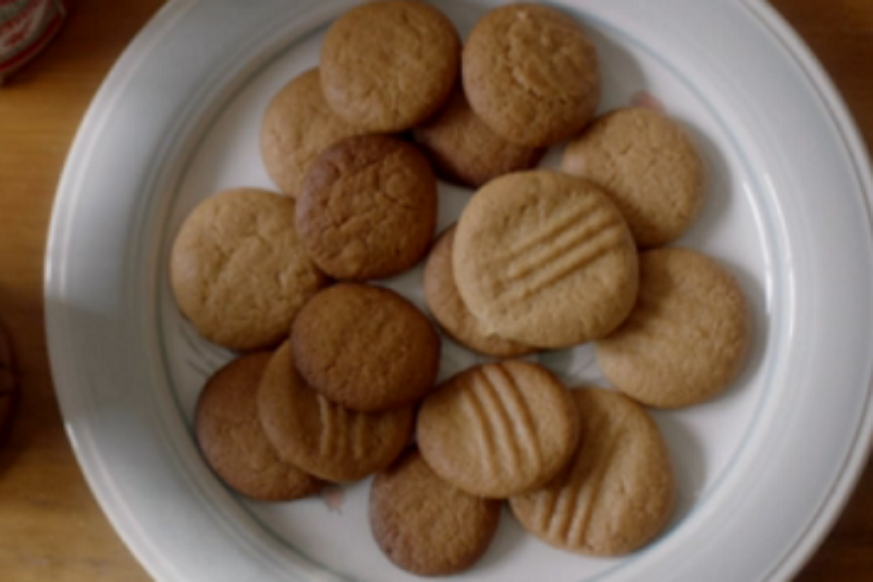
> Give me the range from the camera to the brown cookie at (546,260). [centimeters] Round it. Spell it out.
fifty-four centimetres
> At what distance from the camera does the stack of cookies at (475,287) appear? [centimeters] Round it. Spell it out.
fifty-four centimetres
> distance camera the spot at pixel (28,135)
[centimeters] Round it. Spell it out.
fifty-seven centimetres
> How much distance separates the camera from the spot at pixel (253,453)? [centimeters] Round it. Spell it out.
fifty-four centimetres
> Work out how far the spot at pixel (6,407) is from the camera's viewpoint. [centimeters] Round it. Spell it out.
fifty-five centimetres
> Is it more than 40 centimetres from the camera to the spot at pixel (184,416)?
yes
